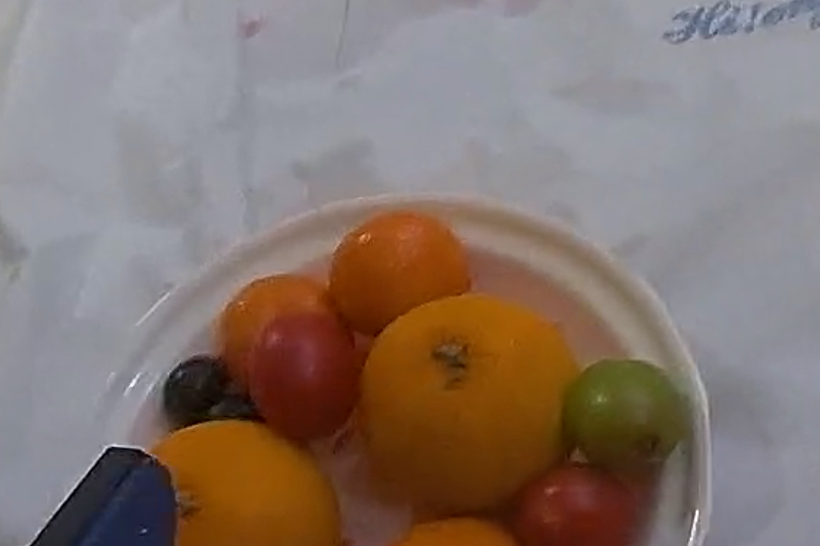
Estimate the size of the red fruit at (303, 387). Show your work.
True span ≈ 3.6 cm
Edge pixels: (303, 313), (303, 440)
Span in pixels = 440 - 313 = 127 px
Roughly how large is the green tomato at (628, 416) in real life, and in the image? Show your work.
True span ≈ 3.2 cm
Edge pixels: (563, 416), (687, 416)
Span in pixels = 687 - 563 = 124 px
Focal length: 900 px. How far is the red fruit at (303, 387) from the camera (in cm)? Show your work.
Depth = focal length * true span / span in pixels = 900 * 3.6 / 127 = 25.5 cm
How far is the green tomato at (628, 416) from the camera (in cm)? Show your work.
Depth = focal length * true span / span in pixels = 900 * 3.2 / 124 = 23.2 cm
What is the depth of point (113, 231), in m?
0.339
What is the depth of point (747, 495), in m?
0.233
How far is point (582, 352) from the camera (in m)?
0.274
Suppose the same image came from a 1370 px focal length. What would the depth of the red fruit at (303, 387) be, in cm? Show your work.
Depth = focal length * true span / span in pixels = 1370 * 3.6 / 127 = 38.8 cm
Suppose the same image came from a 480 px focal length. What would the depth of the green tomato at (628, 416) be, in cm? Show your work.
Depth = focal length * true span / span in pixels = 480 * 3.2 / 124 = 12.4 cm
